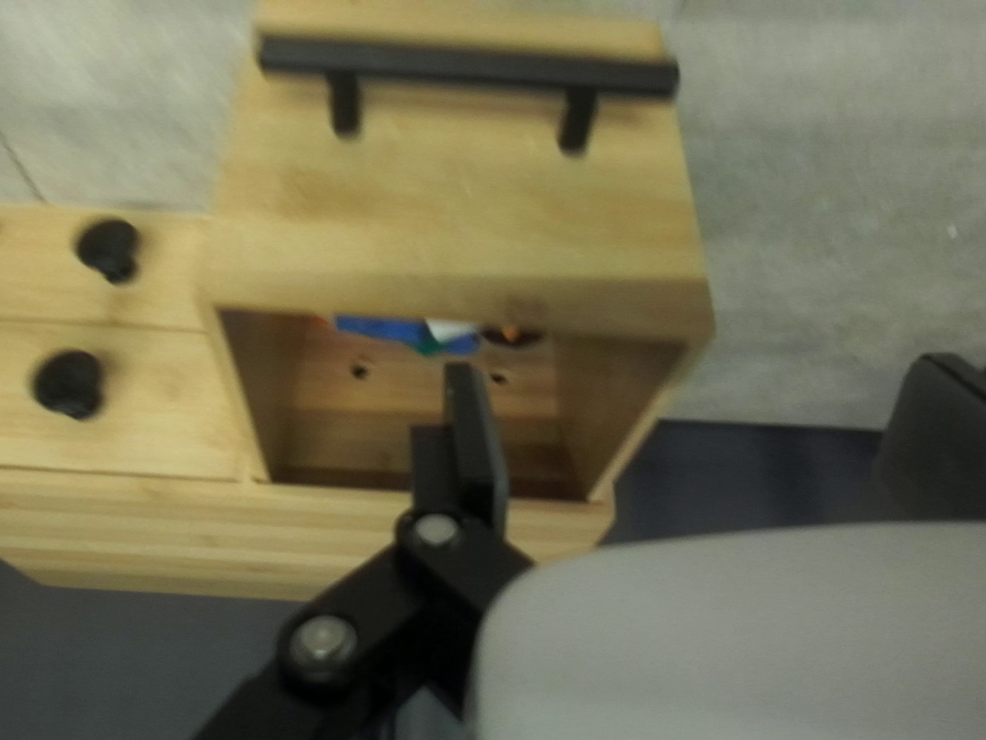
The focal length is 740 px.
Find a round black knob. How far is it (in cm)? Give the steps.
Position in the image: (107, 242)
Endpoints: (86, 229), (135, 264)
Size in the image = sqrt((135 - 86)**2 + (264 - 229)**2) = 60 px
Real size ~ 2.9 cm
Distance from the camera = focal length * real size / size in the image = 740 * 2.9 / 60 = 35.8 cm
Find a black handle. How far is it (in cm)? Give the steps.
Position in the image: (66, 381)
Endpoints: (32, 385), (100, 385)
Size in the image = 100 - 32 = 68 px
Real size ~ 2.8 cm
Distance from the camera = focal length * real size / size in the image = 740 * 2.8 / 68 = 30.5 cm
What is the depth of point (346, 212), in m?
0.237
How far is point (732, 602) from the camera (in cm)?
7.5
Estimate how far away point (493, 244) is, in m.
0.232
